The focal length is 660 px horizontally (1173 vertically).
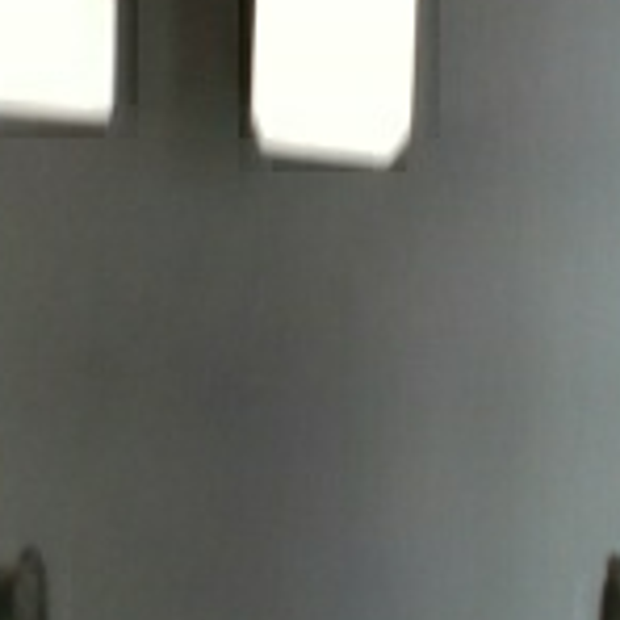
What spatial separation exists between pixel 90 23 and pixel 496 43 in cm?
9.2

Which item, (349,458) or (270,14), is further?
(349,458)

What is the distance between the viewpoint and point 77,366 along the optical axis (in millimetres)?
156

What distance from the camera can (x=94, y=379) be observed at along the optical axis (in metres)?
0.156

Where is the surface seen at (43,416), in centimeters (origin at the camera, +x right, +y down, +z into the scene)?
(-6.4, 1.4, 15.6)

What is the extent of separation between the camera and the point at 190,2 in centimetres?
15.5

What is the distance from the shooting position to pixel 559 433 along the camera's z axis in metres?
0.156

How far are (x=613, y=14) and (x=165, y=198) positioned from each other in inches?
4.21

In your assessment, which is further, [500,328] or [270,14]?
[500,328]

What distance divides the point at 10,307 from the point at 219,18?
0.209ft

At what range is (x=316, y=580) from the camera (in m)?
0.157

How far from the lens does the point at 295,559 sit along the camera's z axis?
0.157 meters

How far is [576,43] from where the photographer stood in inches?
6.12

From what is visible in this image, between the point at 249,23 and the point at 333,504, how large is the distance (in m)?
0.067

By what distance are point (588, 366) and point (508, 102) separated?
3.9 cm

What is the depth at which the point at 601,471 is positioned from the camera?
6.16 inches

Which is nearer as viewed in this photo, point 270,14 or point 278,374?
point 270,14

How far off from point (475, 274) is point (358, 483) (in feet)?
0.127

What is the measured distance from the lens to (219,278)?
0.156 m

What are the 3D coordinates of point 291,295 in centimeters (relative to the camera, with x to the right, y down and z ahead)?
(-0.4, -0.2, 15.6)

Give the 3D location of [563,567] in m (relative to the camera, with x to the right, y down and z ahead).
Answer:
(0.058, 0.033, 0.157)
